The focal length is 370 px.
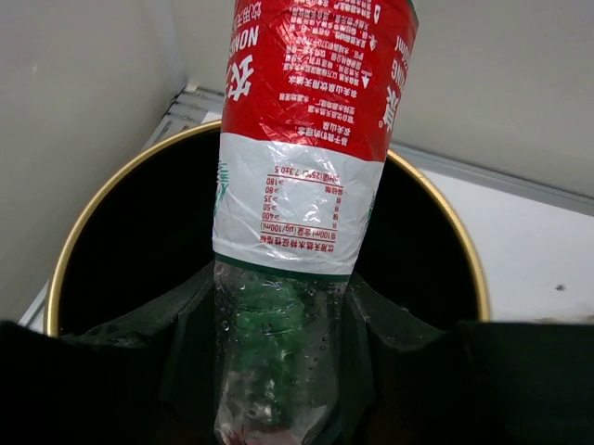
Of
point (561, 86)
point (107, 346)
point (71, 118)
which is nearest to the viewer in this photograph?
point (107, 346)

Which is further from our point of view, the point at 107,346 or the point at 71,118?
the point at 71,118

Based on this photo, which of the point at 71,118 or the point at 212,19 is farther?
the point at 212,19

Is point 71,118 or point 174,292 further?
point 71,118

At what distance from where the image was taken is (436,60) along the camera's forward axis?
1.599 ft

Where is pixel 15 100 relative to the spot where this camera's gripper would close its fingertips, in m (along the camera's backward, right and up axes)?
(-0.211, -0.275, 0.142)

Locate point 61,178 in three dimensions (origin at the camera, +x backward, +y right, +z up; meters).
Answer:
(-0.447, -0.291, 0.059)

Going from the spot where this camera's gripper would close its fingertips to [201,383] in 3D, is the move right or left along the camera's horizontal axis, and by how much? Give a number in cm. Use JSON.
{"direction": "left", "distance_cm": 2.1}

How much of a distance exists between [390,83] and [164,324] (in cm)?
8.8

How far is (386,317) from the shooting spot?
85 mm

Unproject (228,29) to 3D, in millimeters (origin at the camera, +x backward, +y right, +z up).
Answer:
(-543, -102, 296)

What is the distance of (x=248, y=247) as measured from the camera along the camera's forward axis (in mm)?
103

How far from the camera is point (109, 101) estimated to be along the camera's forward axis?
1.618 ft

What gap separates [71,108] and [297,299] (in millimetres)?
452

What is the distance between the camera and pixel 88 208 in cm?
19.2

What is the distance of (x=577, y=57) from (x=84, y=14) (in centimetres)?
58.2

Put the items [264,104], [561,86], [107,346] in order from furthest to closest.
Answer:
[561,86]
[264,104]
[107,346]

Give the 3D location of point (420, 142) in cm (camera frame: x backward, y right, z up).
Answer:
(-60.5, 20.6, 13.9)

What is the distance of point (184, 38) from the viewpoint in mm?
579

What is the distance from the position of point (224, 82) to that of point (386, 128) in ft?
1.920

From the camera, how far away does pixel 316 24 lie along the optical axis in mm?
93

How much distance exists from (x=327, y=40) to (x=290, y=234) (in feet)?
0.169

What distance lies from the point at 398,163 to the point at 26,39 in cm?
38.0

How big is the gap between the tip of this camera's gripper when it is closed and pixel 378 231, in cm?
13.4

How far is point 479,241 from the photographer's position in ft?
1.711

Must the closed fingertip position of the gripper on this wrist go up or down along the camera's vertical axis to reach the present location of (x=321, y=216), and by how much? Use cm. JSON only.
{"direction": "up", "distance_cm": 1.9}

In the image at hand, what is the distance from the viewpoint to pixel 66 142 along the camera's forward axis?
0.438 metres
